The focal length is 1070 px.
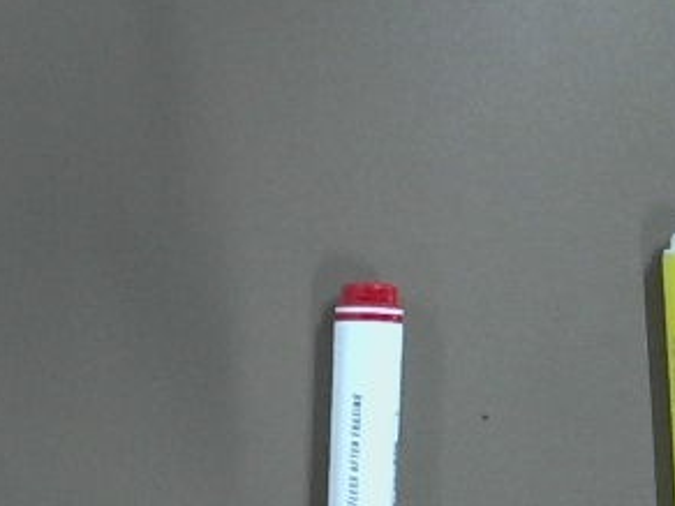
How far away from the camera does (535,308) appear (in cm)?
26.4

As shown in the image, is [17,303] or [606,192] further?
[606,192]

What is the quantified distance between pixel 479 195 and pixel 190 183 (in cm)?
7.0

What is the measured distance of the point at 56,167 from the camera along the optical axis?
0.252m

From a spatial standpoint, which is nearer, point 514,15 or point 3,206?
point 3,206

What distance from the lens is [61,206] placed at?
251 mm

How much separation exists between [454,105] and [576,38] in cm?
3.4

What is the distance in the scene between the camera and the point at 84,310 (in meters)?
0.249

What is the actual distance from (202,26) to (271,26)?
1.7cm

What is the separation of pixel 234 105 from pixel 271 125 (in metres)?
0.010

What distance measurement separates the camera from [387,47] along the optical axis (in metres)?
0.265

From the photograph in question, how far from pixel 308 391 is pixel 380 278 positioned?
1.27 inches

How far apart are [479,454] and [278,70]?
0.104 meters

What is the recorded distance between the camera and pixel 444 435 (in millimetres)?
258

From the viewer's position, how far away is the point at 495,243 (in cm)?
26.4

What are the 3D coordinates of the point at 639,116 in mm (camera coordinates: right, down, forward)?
(73, -33, 272)

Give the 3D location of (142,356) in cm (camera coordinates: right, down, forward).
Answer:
(-4.6, 2.4, 25.0)

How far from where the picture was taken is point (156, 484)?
0.247 meters

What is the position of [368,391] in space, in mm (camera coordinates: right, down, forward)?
(7, 32, 244)

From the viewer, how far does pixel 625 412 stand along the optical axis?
0.264 metres

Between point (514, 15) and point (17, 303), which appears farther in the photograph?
point (514, 15)
